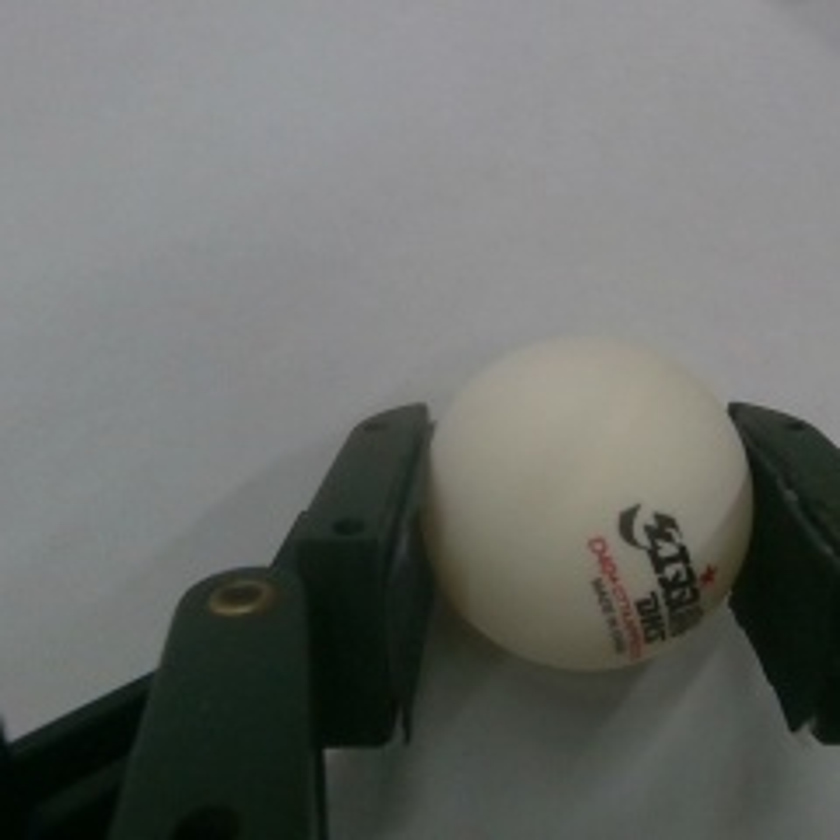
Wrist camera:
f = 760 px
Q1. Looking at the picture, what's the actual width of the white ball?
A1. 0.034 metres

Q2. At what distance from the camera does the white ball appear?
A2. 0.073 metres

